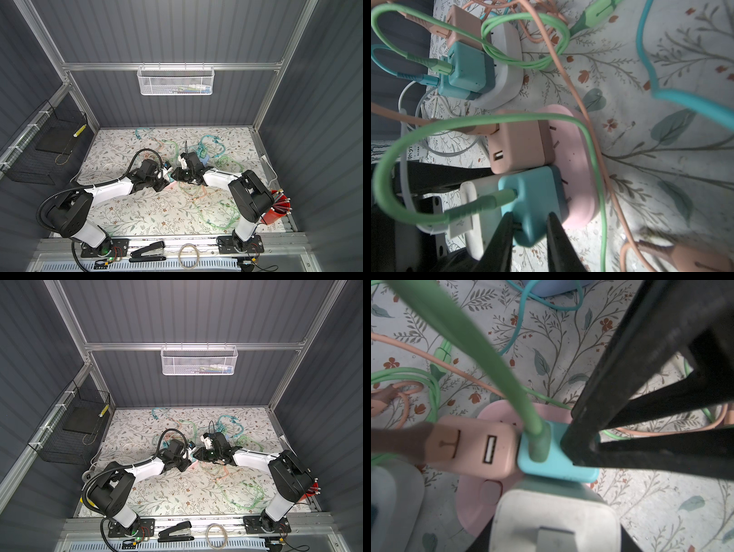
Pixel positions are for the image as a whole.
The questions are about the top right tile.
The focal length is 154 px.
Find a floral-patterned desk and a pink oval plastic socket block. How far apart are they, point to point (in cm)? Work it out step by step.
Floral-patterned desk: at (663, 78), depth ≈ 10.6 cm
Pink oval plastic socket block: at (577, 170), depth ≈ 11.5 cm
Gap across the image ≈ 8.4 cm
Depth gap = 11.5 − 10.6 = 0.9 cm
Straight-line distance = √(gap across the image² + depth gap²) = √(8.4² + 0.9²) = 8.4 cm
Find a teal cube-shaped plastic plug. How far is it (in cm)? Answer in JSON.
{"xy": [532, 187], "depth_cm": 9.9}
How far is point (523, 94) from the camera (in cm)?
19.9
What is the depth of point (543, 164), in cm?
12.1
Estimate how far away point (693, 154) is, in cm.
9.6
